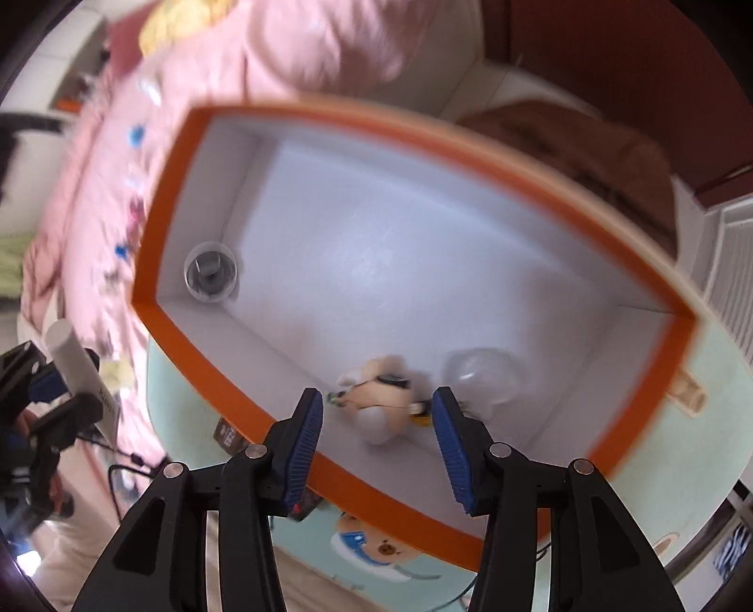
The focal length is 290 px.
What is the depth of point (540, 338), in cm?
11.2
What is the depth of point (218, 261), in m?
0.162
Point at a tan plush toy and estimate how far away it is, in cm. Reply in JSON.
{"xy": [380, 402], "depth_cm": 12.3}
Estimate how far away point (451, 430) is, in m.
0.089
